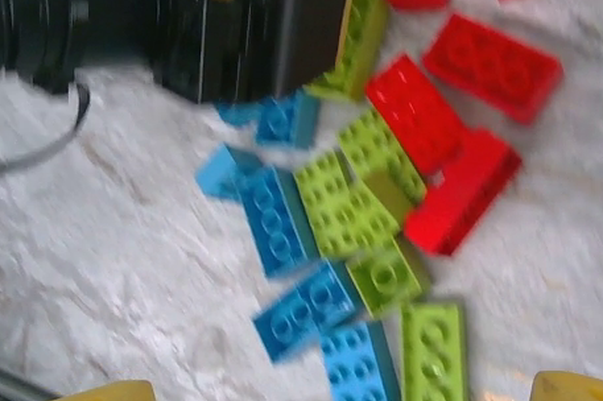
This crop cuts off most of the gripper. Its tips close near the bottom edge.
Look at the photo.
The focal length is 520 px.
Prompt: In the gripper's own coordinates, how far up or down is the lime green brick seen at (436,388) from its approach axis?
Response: Down 12.2cm

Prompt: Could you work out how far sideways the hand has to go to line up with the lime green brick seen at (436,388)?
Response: Right 4.9cm

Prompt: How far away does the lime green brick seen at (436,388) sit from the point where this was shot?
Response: 25.9cm

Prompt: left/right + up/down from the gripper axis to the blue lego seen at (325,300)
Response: Left 0.7cm and down 10.0cm

